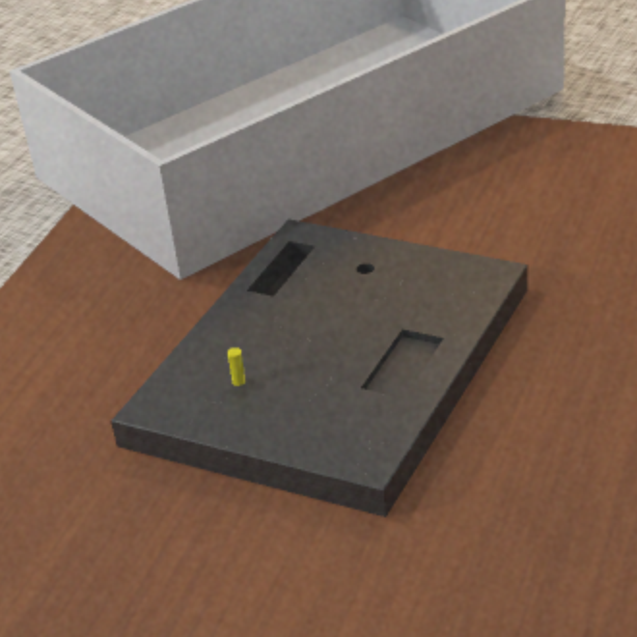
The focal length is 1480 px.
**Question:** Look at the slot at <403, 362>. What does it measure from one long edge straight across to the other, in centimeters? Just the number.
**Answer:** 2

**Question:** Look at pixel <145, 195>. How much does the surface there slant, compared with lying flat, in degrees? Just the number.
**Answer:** 90

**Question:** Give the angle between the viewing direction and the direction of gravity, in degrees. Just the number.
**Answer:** 54

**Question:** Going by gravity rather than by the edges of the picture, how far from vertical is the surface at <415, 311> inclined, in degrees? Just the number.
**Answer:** 90

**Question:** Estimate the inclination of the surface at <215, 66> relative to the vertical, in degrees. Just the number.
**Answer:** 0

